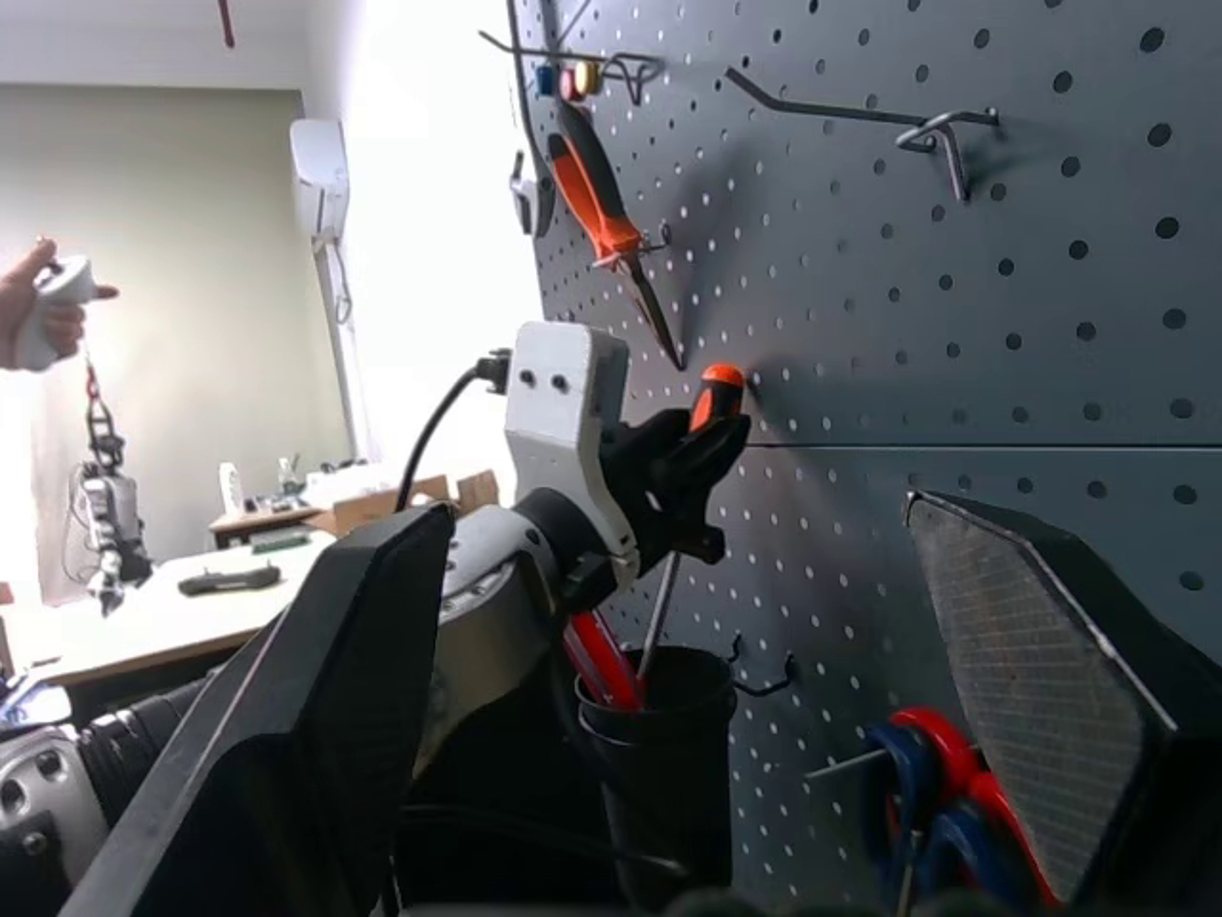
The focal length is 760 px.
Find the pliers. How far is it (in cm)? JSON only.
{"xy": [583, 170], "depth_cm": 41.3}
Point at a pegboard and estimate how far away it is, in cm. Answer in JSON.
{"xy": [1007, 348], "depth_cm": 23.6}
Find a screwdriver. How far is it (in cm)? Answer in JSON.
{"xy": [718, 400], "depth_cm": 37.2}
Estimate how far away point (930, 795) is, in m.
0.28
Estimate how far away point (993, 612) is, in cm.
8.4
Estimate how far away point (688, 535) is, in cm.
34.6
